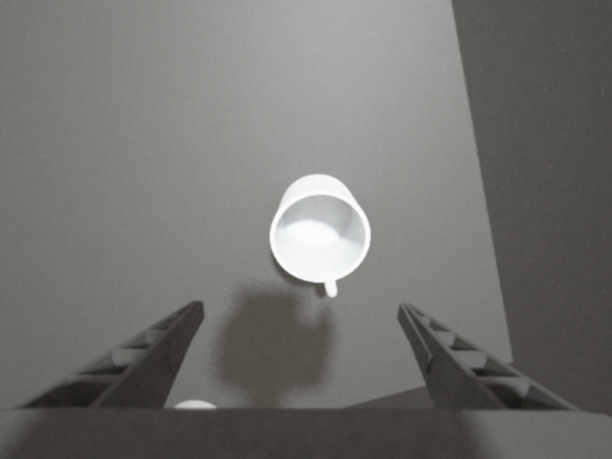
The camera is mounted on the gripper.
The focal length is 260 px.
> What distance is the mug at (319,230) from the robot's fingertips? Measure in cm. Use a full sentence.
The gap between the jaw tips and the mug at (319,230) is about 18.5 cm.
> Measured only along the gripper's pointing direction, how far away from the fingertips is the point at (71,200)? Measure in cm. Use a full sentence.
Along the tool axis, the point at (71,200) sits beyond the tool tip by 19.1 cm.
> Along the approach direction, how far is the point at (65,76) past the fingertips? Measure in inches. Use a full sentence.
Depth-wise, along the approach, the point at (65,76) lies in front of the fingers by 7.4 in.
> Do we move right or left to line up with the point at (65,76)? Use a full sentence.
To grasp the point at (65,76), the jaws have to slide left.
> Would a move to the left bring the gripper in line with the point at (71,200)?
yes
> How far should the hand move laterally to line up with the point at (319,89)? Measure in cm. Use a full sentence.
With respect to the gripper tips, the lateral displacement of the point at (319,89) is 1.7 cm right.
